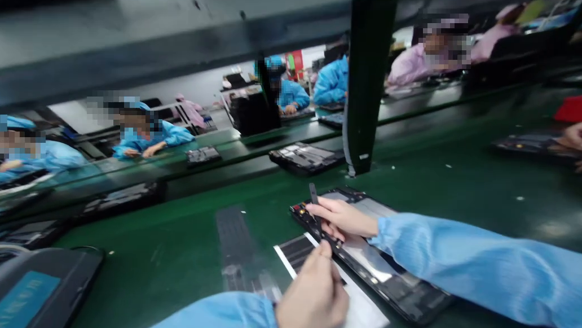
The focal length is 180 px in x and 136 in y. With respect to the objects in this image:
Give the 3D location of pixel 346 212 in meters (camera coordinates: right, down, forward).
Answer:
(0.083, 0.097, 0.271)

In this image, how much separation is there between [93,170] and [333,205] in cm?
189.9

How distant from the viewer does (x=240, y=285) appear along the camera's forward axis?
0.236m

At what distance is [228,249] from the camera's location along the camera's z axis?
0.984ft

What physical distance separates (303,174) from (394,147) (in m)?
0.348

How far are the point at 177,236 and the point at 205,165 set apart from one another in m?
0.438

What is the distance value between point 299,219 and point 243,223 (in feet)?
0.422

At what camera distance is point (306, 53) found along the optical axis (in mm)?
5063

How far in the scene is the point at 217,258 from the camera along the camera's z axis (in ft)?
0.928

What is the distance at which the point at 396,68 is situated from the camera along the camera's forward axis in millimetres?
1813

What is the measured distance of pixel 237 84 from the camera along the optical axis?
10.589ft

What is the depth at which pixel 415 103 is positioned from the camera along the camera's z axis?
196.8cm

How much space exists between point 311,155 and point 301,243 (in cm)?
38.4

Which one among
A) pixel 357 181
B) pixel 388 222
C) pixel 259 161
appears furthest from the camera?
pixel 259 161

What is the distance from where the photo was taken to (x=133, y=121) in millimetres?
1189

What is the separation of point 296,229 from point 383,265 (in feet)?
0.480

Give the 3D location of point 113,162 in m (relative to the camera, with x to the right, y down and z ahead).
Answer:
(-1.734, -0.030, 1.502)

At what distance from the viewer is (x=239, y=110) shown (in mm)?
963

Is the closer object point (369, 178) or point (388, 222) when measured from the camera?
point (388, 222)

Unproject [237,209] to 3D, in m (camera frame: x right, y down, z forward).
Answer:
(-0.132, 0.150, 0.407)

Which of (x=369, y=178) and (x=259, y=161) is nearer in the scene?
(x=369, y=178)

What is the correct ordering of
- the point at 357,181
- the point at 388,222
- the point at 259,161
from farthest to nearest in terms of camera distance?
the point at 259,161, the point at 357,181, the point at 388,222
